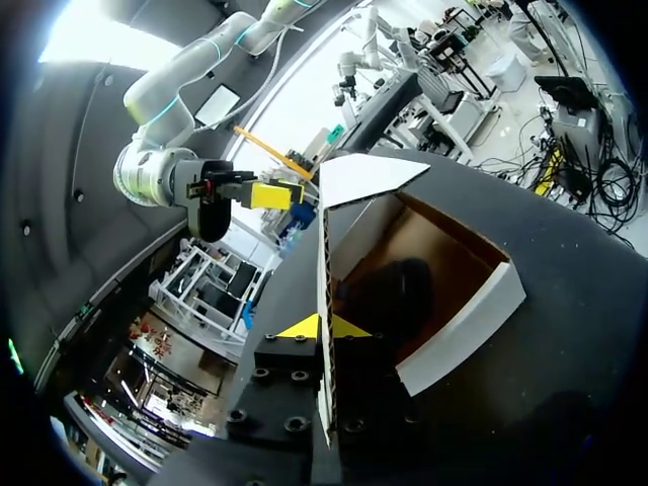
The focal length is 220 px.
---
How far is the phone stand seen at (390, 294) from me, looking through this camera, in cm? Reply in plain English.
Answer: About 19 cm.
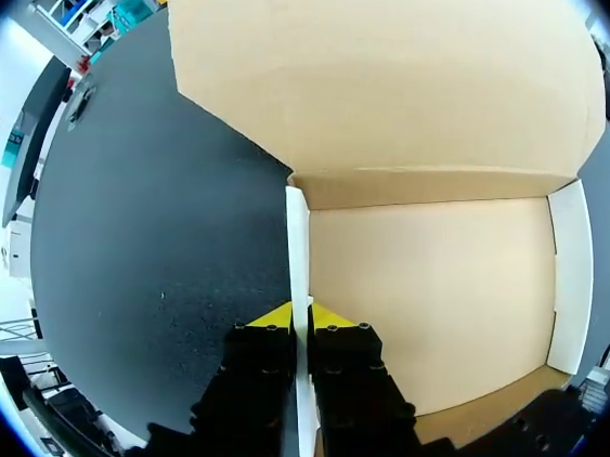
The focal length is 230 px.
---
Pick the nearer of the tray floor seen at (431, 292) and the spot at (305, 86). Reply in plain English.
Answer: The spot at (305, 86) is nearer the lens.
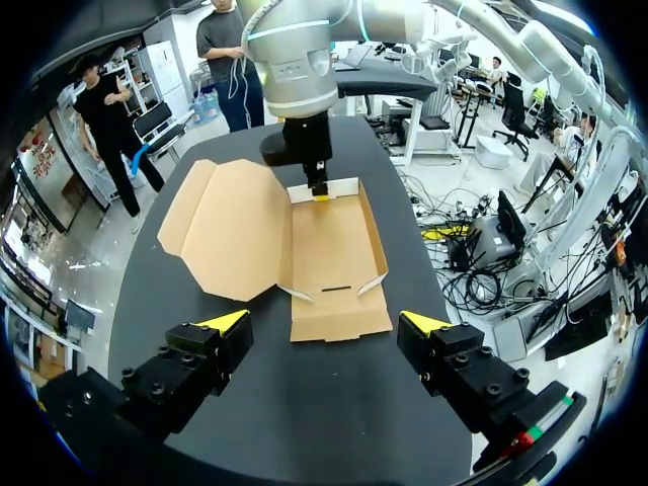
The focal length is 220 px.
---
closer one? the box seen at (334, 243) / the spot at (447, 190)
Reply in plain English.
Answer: The box seen at (334, 243) is in front.
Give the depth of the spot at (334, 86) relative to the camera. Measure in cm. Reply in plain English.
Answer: Roughly 22 cm.
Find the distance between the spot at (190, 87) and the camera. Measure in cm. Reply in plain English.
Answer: Estimated at 286 cm.
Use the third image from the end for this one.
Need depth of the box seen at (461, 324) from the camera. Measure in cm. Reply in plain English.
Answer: The box seen at (461, 324) sits about 9 cm away.
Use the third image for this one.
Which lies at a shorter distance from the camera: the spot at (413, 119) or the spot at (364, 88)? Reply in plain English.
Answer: Pretty sure it's the spot at (364, 88).
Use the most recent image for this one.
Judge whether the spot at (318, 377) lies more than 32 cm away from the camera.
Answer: nope
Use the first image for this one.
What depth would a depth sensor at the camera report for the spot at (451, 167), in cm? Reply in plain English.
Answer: 21 cm from the camera.
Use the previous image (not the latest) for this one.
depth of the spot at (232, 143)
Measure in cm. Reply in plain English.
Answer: About 14 cm from the camera.
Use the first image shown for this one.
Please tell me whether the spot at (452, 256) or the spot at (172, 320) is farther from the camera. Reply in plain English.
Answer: The spot at (172, 320).
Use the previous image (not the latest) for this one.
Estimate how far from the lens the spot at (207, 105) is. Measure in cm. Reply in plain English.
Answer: About 7 cm.
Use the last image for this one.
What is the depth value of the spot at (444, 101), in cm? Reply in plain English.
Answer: The depth is 147 cm.
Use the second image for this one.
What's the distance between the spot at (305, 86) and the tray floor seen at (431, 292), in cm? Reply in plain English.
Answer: Straight line: 12 cm.
